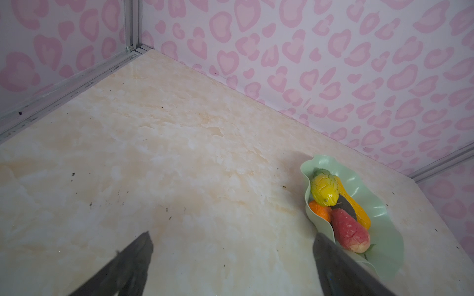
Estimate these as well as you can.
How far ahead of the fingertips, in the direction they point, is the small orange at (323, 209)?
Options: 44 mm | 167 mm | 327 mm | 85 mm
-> 167 mm
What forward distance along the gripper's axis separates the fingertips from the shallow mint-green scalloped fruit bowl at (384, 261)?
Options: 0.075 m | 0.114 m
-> 0.114 m
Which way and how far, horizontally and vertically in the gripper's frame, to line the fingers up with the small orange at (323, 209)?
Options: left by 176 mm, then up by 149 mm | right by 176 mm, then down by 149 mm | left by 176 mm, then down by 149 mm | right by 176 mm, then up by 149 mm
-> right by 176 mm, then down by 149 mm
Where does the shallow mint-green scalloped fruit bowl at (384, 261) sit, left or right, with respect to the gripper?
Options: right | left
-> right
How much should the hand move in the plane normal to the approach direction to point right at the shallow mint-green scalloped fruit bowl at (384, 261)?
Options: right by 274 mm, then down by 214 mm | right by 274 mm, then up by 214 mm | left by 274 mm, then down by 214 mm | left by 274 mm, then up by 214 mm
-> right by 274 mm, then down by 214 mm
